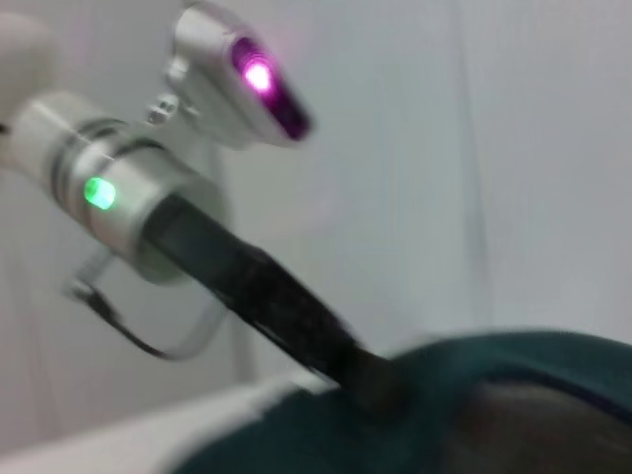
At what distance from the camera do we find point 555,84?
0.556m

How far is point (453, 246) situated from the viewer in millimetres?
705

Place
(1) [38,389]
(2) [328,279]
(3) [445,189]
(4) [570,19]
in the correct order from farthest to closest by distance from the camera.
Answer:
(1) [38,389]
(2) [328,279]
(3) [445,189]
(4) [570,19]

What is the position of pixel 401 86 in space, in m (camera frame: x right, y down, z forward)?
(0.075, -0.133, 0.723)

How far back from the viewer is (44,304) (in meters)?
1.276

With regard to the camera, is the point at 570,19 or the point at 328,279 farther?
the point at 328,279

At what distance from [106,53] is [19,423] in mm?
595

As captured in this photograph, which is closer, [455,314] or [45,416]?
[455,314]

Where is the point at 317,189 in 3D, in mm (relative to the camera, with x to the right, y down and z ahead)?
(2, -54, 922)

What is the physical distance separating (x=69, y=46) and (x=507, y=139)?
2.847 ft

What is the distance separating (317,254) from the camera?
3.147 feet

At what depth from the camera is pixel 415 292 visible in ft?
2.548

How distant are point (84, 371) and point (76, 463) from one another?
0.645m

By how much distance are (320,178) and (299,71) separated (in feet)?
0.393

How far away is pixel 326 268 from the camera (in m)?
0.944

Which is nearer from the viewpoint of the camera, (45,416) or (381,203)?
(381,203)

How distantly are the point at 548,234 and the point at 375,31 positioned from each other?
26.1 centimetres

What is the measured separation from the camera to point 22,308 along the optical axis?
126.4 cm

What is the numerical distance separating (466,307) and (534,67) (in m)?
0.225

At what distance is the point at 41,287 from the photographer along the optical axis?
1264 millimetres

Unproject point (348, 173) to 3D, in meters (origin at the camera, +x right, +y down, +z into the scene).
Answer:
(0.034, -0.066, 0.847)

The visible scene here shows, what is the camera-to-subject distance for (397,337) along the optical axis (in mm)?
825

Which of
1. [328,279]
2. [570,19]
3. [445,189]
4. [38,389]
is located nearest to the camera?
[570,19]
